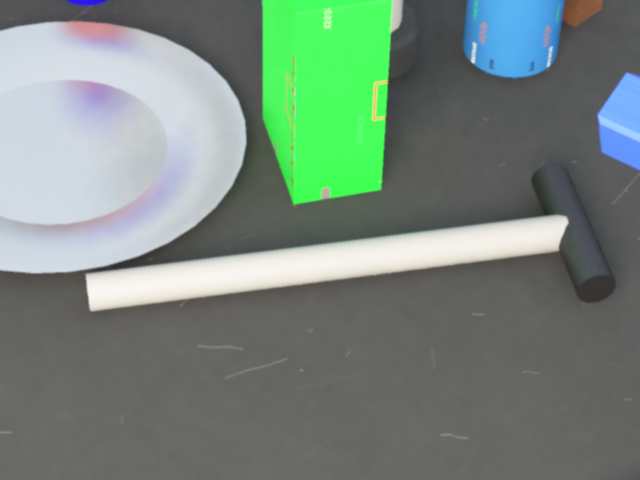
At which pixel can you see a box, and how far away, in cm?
(326, 93), 116.4 cm

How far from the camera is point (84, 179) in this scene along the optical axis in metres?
1.237

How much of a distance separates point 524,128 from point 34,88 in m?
0.364

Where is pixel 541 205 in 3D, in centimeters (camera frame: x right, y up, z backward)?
(15.3, 2.4, -121.6)

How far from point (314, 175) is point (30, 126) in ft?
0.717

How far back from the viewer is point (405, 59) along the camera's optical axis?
51.88 inches

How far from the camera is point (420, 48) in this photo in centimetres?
135.5

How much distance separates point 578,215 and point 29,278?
37.2 cm

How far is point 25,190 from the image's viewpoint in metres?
1.228

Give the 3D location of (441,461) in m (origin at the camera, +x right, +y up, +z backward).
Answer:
(0.074, -0.135, -1.073)

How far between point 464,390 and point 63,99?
0.391 metres

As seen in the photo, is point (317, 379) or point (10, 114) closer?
point (317, 379)

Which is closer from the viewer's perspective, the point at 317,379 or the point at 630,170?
the point at 317,379

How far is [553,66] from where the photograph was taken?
1.342 m

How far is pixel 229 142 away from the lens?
125.4 cm

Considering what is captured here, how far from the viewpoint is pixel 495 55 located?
1.312 metres

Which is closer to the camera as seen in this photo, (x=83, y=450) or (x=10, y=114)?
(x=83, y=450)

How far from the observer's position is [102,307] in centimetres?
114.3
